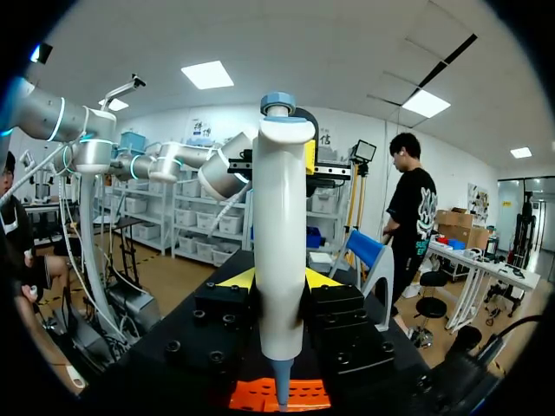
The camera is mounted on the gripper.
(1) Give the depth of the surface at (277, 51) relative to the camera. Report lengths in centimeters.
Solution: 145.7
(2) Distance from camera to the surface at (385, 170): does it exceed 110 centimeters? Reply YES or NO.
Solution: YES
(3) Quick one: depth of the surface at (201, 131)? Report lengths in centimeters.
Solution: 281.1
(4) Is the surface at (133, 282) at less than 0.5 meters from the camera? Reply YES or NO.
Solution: NO
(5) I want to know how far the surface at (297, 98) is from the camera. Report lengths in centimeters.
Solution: 247.5
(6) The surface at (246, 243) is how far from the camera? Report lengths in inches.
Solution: 89.6
